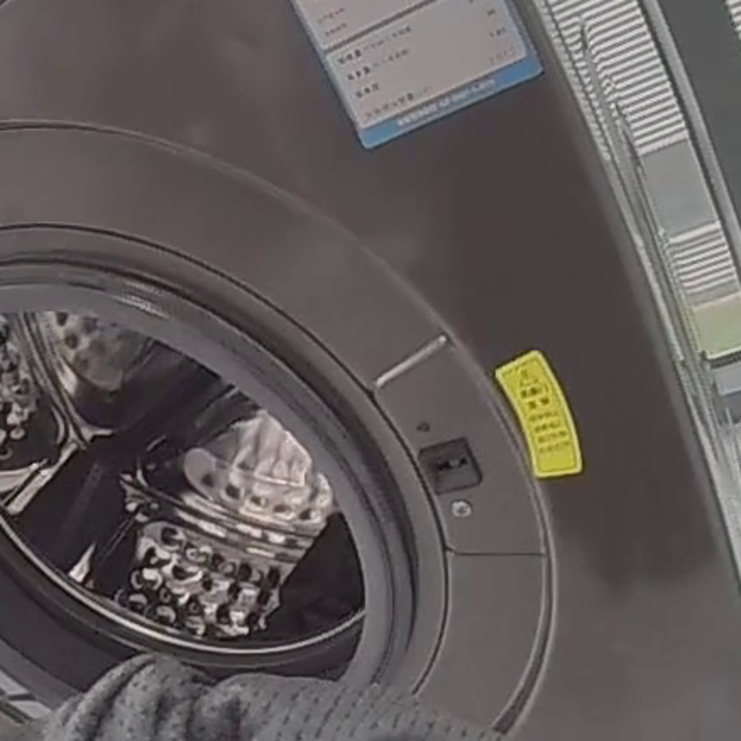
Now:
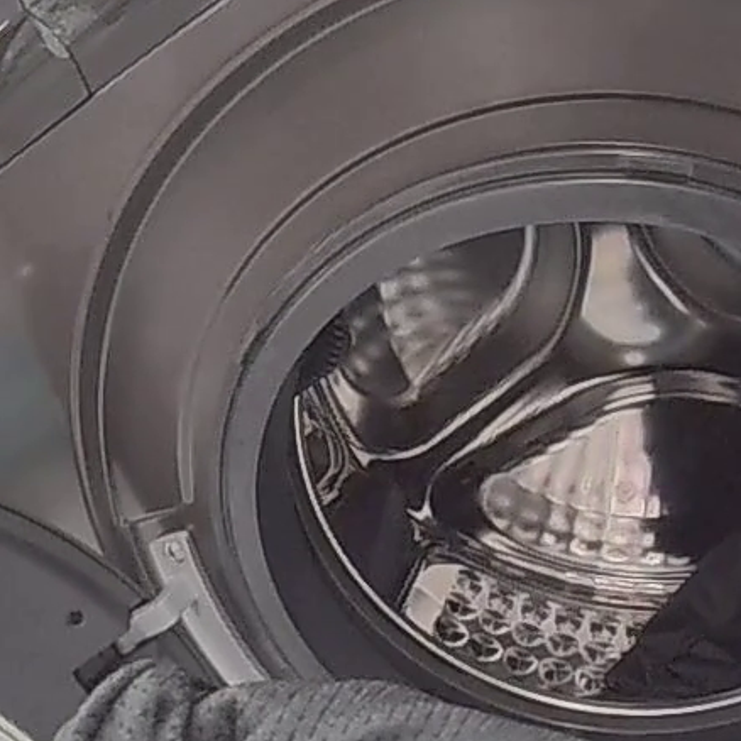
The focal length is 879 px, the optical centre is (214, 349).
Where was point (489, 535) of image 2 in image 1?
[190, 498]
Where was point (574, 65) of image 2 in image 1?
[34, 205]
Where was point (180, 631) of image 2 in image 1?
out of view
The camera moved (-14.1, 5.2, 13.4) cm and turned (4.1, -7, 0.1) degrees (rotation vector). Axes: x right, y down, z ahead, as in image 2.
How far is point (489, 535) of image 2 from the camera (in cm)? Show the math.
Match in image 1: (190, 498)
Lens distortion: too large to triangulate
Estimated depth ≈ 66.9 cm
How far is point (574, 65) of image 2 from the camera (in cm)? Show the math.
Match in image 1: (34, 205)
Lens distortion: too large to triangulate
Estimated depth ≈ 25.1 cm
